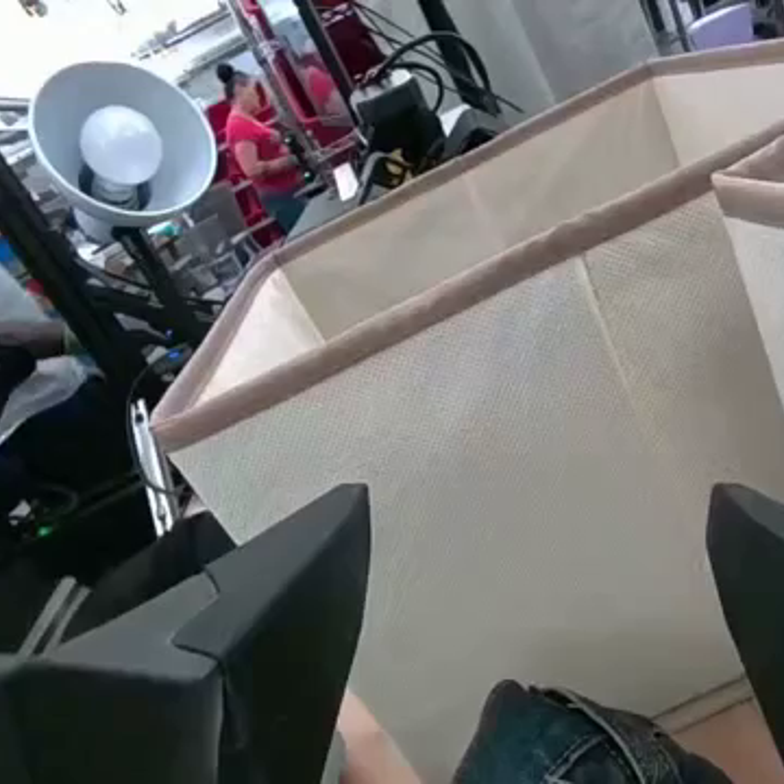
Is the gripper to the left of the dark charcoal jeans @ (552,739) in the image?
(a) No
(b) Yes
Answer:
(b)
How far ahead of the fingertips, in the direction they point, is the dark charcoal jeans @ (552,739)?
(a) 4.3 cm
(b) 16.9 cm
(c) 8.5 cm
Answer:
(c)
